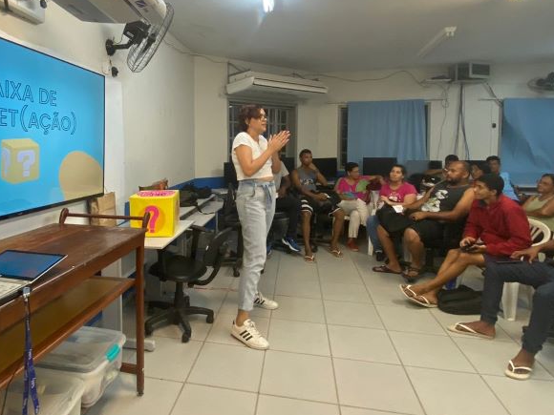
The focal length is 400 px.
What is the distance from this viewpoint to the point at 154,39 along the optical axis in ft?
8.96

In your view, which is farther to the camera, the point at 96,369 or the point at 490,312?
the point at 490,312

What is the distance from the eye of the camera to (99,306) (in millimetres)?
1650

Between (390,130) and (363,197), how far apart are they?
5.79ft

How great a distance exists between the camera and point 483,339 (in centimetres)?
285

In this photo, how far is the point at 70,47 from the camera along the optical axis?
2.26m

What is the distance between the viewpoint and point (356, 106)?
6.58 meters

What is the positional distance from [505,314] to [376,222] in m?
1.52

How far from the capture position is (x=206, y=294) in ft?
11.1

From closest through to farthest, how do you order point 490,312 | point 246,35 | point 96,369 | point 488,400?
point 96,369 < point 488,400 < point 490,312 < point 246,35

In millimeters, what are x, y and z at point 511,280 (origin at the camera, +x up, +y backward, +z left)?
(-471, -2788, -1509)

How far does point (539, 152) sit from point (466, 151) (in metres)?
0.96

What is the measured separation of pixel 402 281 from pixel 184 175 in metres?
2.77

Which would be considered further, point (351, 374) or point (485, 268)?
point (485, 268)

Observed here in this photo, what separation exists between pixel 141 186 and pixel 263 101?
3143 mm

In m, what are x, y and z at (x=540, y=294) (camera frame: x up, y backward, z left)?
(-0.49, -2.46, -1.48)

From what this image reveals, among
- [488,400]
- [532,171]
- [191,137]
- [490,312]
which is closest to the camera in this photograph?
[488,400]

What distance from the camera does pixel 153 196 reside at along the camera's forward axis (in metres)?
2.54

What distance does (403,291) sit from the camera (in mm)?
3447

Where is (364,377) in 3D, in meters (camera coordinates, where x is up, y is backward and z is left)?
(-0.94, -2.30, -0.48)

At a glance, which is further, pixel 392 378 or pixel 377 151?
pixel 377 151

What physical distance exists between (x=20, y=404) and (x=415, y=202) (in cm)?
377

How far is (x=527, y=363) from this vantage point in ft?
7.92
